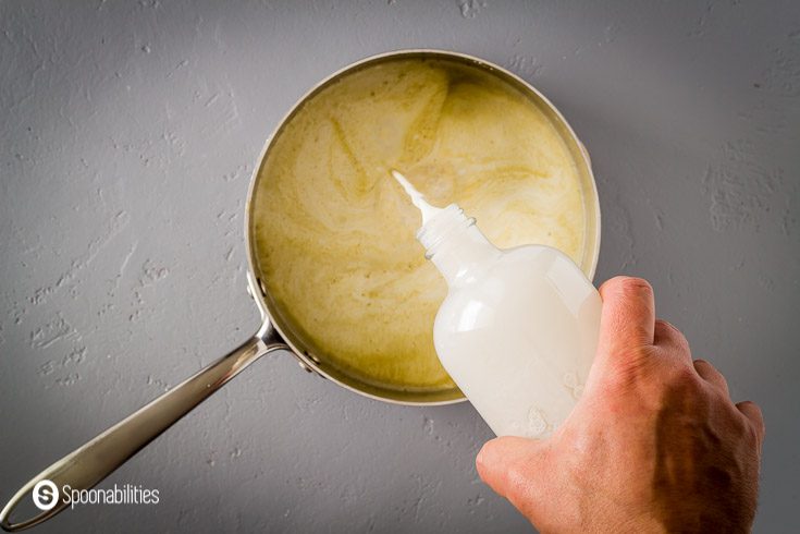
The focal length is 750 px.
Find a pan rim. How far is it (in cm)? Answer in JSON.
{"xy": [296, 107], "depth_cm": 43.0}
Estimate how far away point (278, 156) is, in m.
0.44
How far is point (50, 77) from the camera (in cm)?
48.9
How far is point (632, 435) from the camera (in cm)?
33.2
